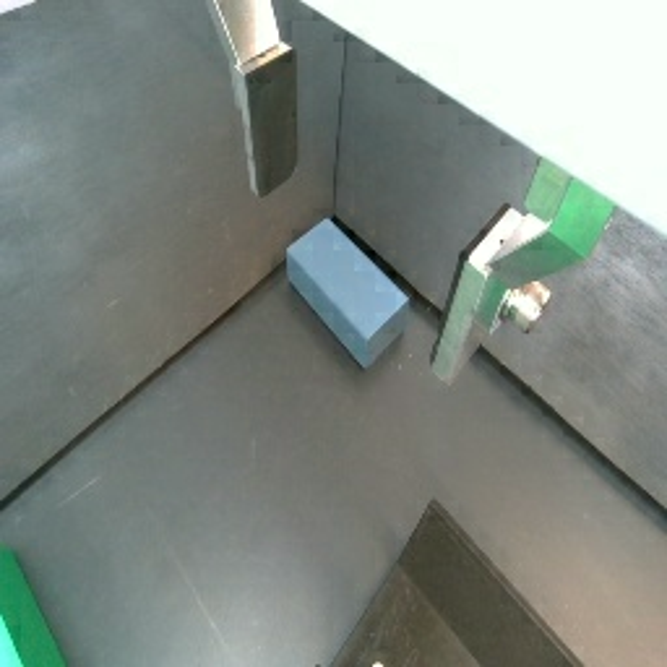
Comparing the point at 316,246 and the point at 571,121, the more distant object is the point at 316,246.
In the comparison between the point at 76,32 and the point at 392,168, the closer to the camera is the point at 76,32.
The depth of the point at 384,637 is 24.1 cm.
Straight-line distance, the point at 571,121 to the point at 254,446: 27.2 cm.
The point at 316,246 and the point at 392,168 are 9.3 cm apart.
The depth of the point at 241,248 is 35.8 cm.
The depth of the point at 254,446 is 30.4 cm.
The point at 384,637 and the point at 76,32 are 36.9 cm apart.
